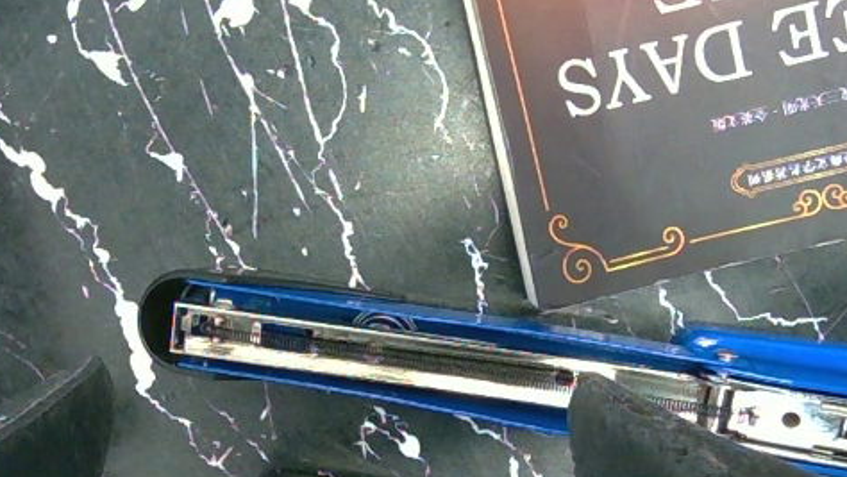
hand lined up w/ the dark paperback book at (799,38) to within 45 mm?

Nope.

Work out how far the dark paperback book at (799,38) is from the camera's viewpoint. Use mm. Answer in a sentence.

The dark paperback book at (799,38) sits about 179 mm away.

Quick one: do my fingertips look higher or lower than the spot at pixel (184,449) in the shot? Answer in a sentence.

The fingertips are higher in the shot.

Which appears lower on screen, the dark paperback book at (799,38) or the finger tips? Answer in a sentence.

The finger tips are lower in the frame.

